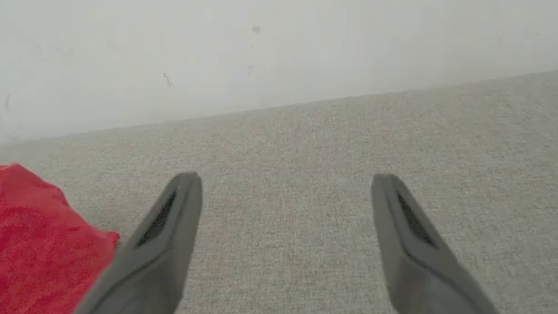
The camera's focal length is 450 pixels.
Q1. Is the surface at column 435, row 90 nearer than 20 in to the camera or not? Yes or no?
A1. Yes

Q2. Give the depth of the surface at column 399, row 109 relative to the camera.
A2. 15.0 in

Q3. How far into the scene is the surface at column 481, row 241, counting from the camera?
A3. 9.4 in

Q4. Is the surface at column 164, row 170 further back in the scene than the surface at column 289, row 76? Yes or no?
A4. No

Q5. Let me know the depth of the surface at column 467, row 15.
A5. 19.6 in

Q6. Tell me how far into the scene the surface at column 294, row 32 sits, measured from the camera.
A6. 20.6 in

